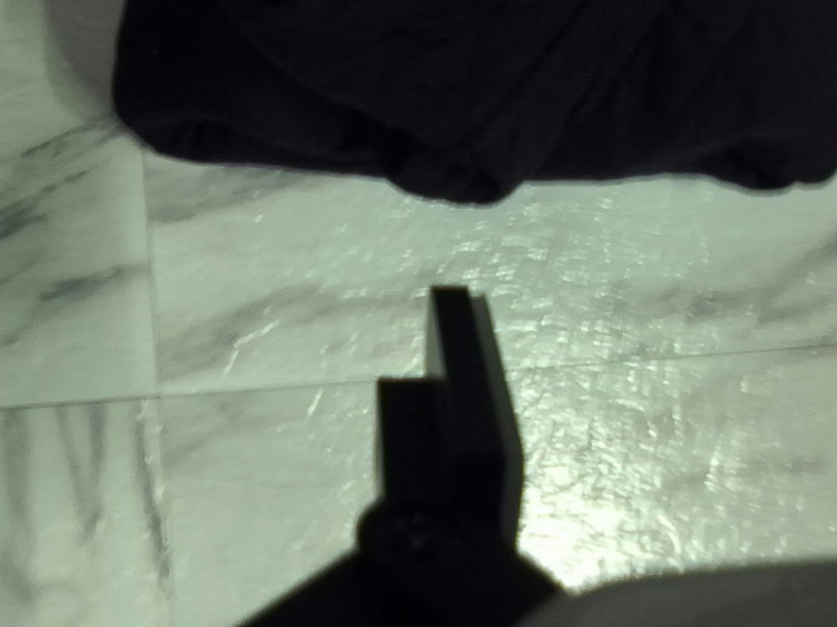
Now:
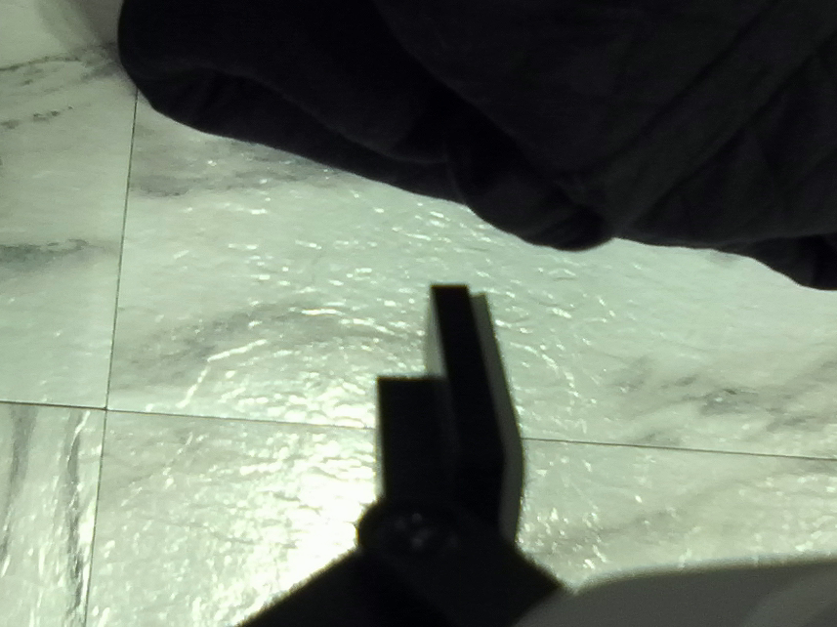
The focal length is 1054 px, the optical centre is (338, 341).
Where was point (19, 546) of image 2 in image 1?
[108, 512]
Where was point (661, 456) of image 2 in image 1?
[654, 366]
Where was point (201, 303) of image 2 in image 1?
[221, 300]
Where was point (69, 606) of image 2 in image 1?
[155, 554]
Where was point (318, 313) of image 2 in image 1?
[321, 293]
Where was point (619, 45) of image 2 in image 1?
[467, 44]
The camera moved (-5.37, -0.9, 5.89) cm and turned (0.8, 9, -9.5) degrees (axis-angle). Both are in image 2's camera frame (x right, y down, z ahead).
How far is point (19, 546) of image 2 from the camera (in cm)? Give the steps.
Match in image 1: (108, 512)
Lens distortion: small
Corrected for the turn = (108, 512) rotated by (-0.8, -9, 9.5) degrees = (-101, 479)
Parallax in x = -101 − 19 = -120 px
Pixels from centre = -101 − 338 = -439 px
Depth = (focal length × move right − pixels from centre × move ahead) ÷ parallax = (1054 × (-5.37) − (-439) × 5.89) ÷ (-120) = (-5659.98 − (-2585.71)) ÷ (-120) = -3074.27 ÷ (-120) = 25.6 cm
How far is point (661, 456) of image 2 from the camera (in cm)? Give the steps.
Match in image 1: (654, 366)
Lens distortion: small
Corrected for the turn = (654, 366) rotated by (-0.8, -9, 9.5) degrees = (472, 416)
Parallax in x = 472 − 661 = -189 px
Pixels from centre = 472 − 338 = 134 px
Depth = (focal length × move right − pixels from centre × move ahead) ÷ parallax = (1054 × (-5.37) − 134 × 5.89) ÷ (-189) = (-5659.98 − 789.26) ÷ (-189) = -6449.24 ÷ (-189) = 34.1 cm
